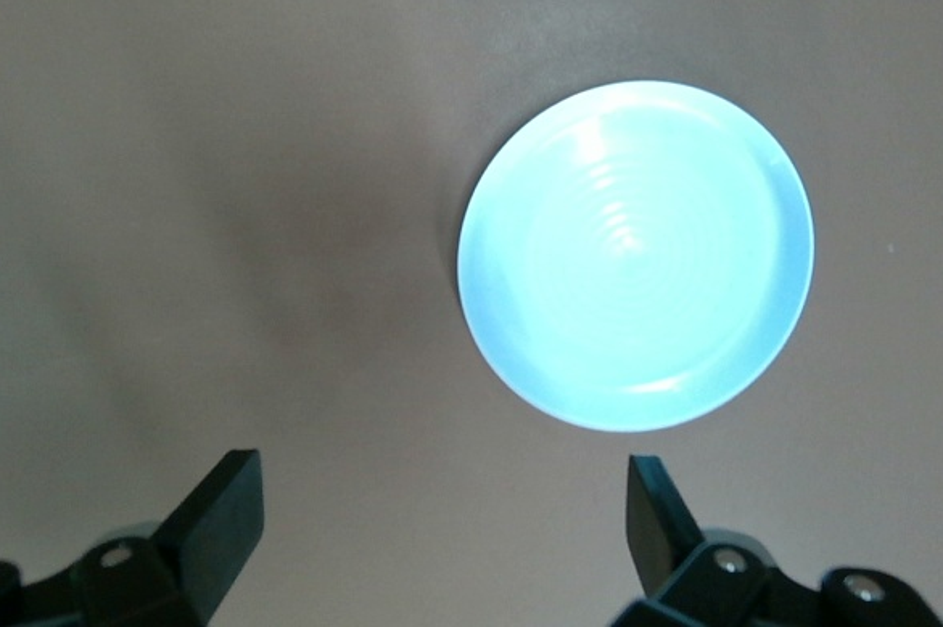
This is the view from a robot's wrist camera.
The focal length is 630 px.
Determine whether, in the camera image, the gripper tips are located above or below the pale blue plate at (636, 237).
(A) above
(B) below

B

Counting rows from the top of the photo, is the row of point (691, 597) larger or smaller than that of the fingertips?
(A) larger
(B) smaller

A

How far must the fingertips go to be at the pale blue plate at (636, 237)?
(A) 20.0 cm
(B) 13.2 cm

A

